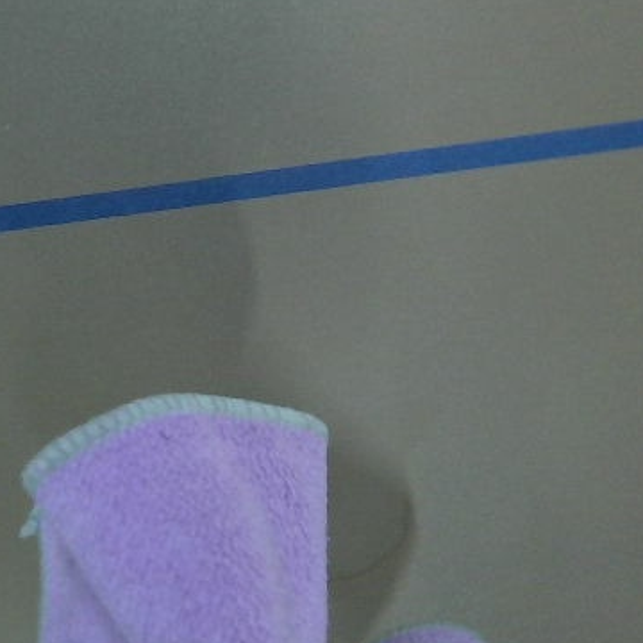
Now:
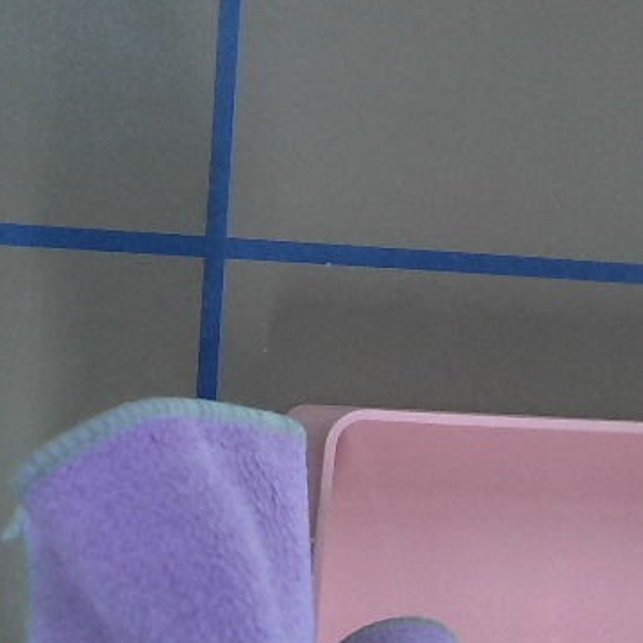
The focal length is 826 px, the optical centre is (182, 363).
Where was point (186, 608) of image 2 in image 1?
moved
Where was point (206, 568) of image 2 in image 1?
moved
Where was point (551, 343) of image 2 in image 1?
out of view
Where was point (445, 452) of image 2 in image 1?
out of view
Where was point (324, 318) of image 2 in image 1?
out of view
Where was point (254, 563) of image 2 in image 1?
moved
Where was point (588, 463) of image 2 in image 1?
out of view
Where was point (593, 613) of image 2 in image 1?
out of view
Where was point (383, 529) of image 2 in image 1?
out of view
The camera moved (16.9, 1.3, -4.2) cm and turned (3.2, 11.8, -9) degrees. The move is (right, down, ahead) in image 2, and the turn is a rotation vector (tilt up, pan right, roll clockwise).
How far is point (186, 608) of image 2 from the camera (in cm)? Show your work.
Same point in image 1: it moved, so can't triangulate
Estimated depth ≈ 17.4 cm
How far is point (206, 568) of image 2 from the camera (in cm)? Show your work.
Same point in image 1: it moved, so can't triangulate
Estimated depth ≈ 17.7 cm
